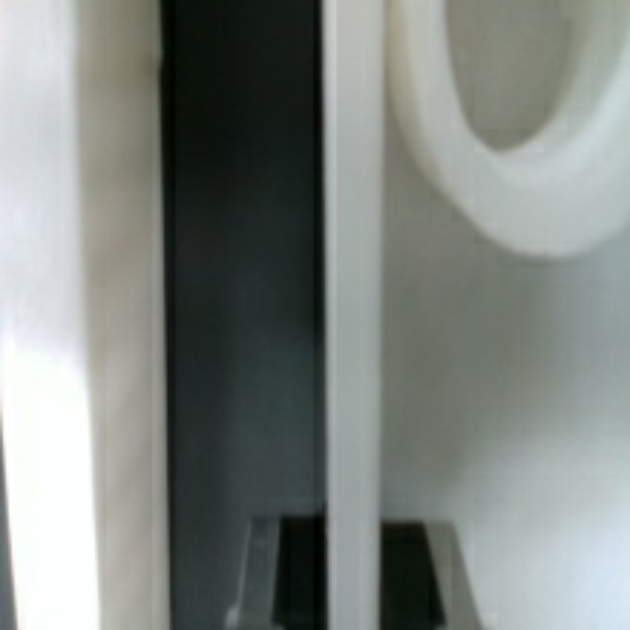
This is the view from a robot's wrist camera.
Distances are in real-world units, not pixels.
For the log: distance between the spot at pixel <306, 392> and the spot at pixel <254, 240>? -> Approx. 2.5 cm.
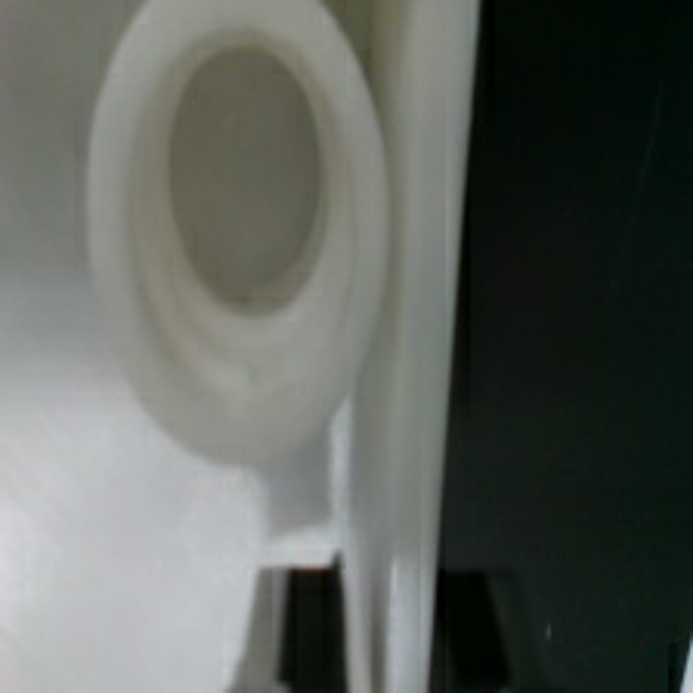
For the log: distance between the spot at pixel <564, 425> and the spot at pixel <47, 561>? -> Approx. 9.9 cm.
